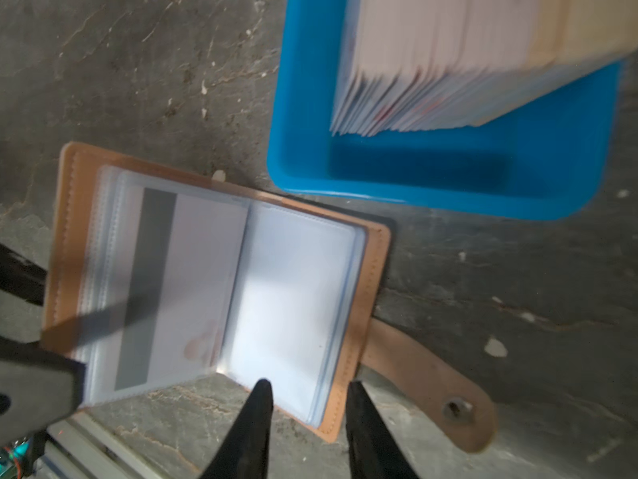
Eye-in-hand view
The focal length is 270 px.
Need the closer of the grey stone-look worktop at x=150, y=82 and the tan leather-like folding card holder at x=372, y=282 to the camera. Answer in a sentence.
In this photo, of the grey stone-look worktop at x=150, y=82 and the tan leather-like folding card holder at x=372, y=282, the one closer to the camera is the tan leather-like folding card holder.
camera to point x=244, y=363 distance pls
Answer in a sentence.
Measured from the camera, point x=244, y=363 is 149mm away.
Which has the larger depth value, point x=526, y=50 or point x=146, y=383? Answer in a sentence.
Of point x=526, y=50 and point x=146, y=383, the one with the larger depth is point x=146, y=383.
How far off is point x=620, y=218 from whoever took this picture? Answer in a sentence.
Point x=620, y=218 sits 100mm from the camera.
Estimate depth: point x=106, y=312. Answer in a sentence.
The distance between the lens and point x=106, y=312 is 102mm.
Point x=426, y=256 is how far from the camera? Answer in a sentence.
The depth at point x=426, y=256 is 122mm.
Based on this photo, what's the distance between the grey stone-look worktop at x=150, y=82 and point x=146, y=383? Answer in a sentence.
The Euclidean distance from the grey stone-look worktop at x=150, y=82 to point x=146, y=383 measures 175mm.
